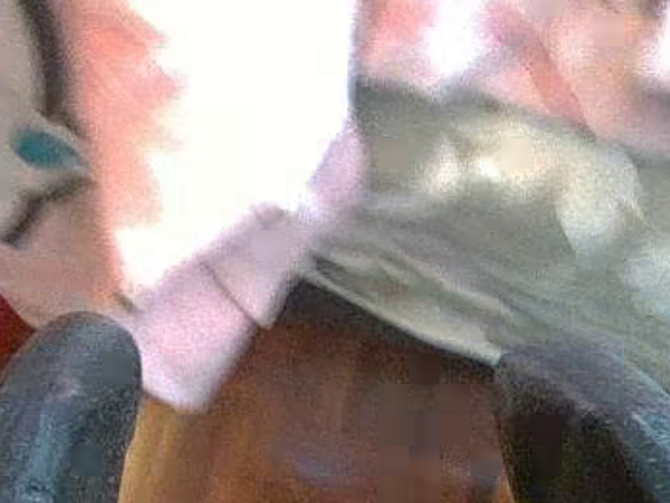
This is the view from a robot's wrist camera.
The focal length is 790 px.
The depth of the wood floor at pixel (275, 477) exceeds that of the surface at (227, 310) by 414 millimetres.
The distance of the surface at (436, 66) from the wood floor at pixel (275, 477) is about 541 millimetres.
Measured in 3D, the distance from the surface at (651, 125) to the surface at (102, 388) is 263 millimetres.
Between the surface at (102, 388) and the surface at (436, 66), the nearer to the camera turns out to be the surface at (102, 388).
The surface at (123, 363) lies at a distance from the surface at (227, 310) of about 219 millimetres.
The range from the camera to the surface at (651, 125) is 295 millimetres.
